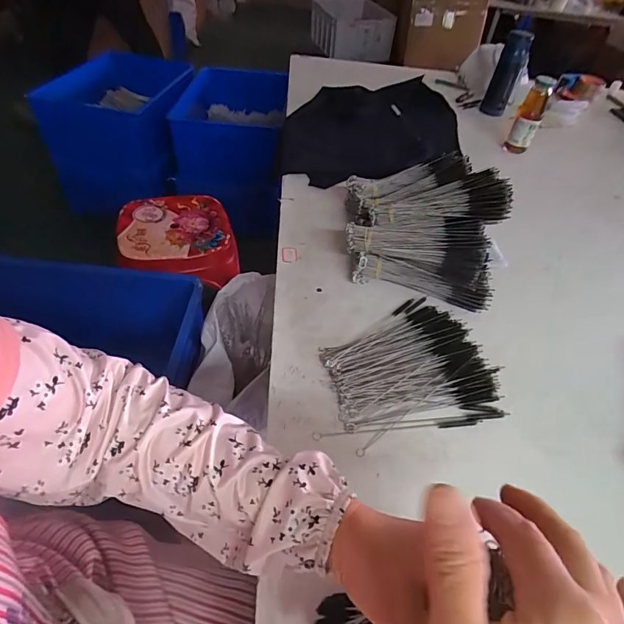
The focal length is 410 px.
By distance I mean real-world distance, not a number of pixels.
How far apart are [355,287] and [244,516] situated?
41.1cm

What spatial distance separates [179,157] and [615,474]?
1.613m

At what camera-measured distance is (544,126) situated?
108.6 cm

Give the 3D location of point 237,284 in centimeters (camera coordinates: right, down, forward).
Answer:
(-15.6, -5.8, 85.7)

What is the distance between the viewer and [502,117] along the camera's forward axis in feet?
3.825

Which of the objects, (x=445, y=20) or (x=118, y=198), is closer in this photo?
(x=118, y=198)

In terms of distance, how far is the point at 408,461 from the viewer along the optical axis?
0.442 m

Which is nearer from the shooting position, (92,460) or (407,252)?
(92,460)

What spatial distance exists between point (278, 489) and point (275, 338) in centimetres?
29.2

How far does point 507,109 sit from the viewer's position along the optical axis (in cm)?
115.1

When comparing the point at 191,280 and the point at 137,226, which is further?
the point at 137,226

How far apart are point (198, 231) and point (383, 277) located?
603mm

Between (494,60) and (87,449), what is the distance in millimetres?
1401

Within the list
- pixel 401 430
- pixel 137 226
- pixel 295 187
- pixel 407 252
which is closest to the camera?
pixel 401 430

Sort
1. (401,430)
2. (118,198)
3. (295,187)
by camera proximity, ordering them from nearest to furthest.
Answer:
(401,430), (295,187), (118,198)

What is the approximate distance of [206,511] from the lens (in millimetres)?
286

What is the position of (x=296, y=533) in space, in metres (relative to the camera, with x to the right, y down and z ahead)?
(-0.009, 0.136, 0.251)

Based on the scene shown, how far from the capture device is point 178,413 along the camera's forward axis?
292mm

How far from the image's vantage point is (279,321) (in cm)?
57.6

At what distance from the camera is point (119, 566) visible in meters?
0.393

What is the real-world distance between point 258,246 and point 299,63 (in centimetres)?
69.1

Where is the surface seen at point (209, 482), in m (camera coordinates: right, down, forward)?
(-0.069, 0.114, 0.274)

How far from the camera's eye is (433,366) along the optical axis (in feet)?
1.688
